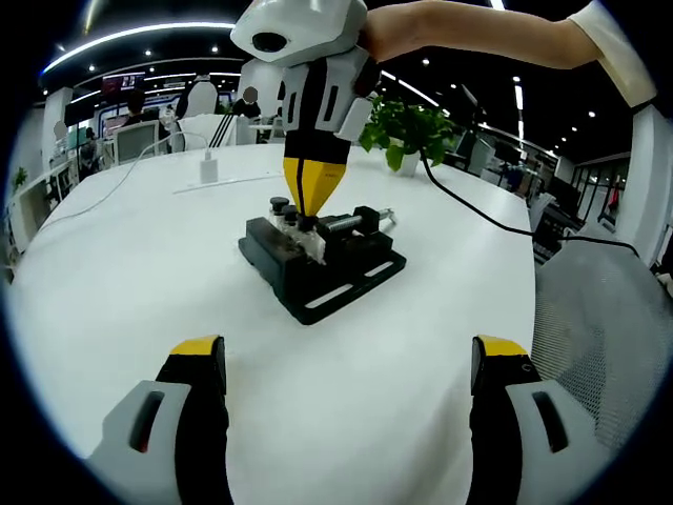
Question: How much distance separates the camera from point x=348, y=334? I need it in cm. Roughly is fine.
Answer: It's about 16cm away.

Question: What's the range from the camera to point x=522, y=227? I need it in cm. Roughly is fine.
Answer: Roughly 55cm from the viewpoint.

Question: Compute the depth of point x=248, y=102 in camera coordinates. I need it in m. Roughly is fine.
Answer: Somewhere near 3.05m.

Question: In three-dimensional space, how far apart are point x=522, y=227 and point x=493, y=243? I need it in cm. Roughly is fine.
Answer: Roughly 31cm.

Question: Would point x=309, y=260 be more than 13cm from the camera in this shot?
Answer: yes

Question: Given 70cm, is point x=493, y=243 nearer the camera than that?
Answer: yes

